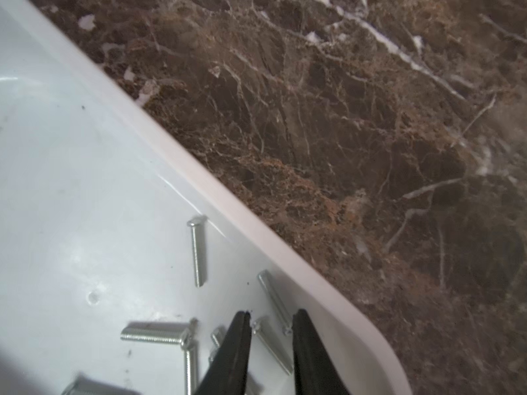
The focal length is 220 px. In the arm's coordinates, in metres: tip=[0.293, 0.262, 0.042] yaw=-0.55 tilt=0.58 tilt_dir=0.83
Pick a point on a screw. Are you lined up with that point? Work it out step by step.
Screw: at (258, 325)
Going straight down, the gripper lands at: (263, 302)
Error right in the picture ≈ -0.002 m
Error up in the picture ≈ -0.012 m
Picture right, in the arm's axes = (cos(yaw), sin(yaw)) = (cos(-0.55), sin(-0.55)) = (0.853, -0.523)
Picture up, in the arm's axes = (-sin(yaw), cos(yaw)) = (0.523, 0.853)
Move = error right · picture right + error up · picture up = -0.002 · (0.853, -0.523) + (-0.012) · (0.523, 0.853) = (-0.008, -0.009) m
Goal = tip + move = (0.293, 0.262) + (-0.008, -0.009) = (0.285, 0.253) m
Distance to move = √((-0.008)² + (-0.009)²) = 0.012 m
Lined up (within 0.02 m)? 0.012 < 0.02, so yes
